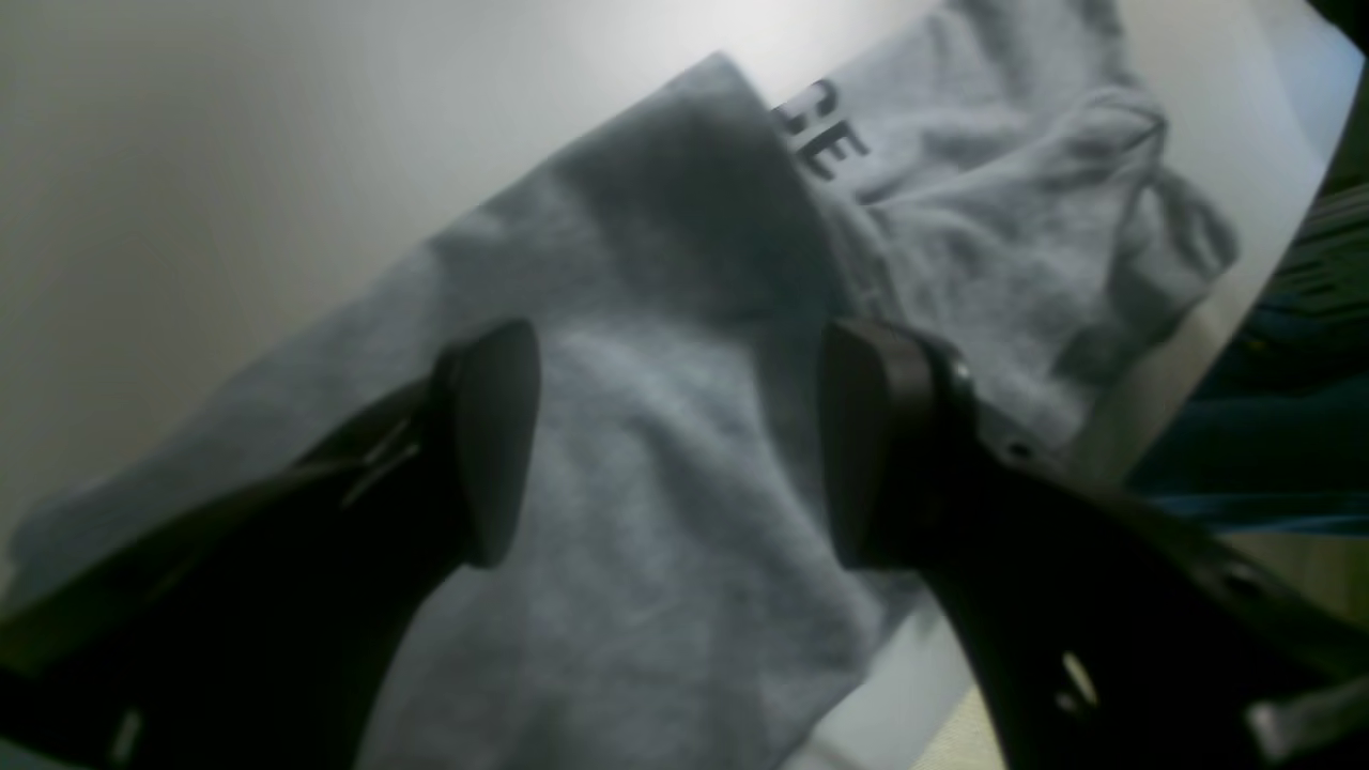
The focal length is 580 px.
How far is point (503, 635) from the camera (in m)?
0.17
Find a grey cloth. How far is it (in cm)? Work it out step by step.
Location: (667, 632)
Edge pixels: (487, 203), (834, 702)
Apparent size = √((834 - 487)² + (702 - 203)²) = 608 px
True size ≈ 19.7 cm
Distance = focal length × true size / apparent size = 580 × 19.7 / 608 = 18.8 cm
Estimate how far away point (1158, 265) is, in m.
0.29
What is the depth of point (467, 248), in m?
0.17
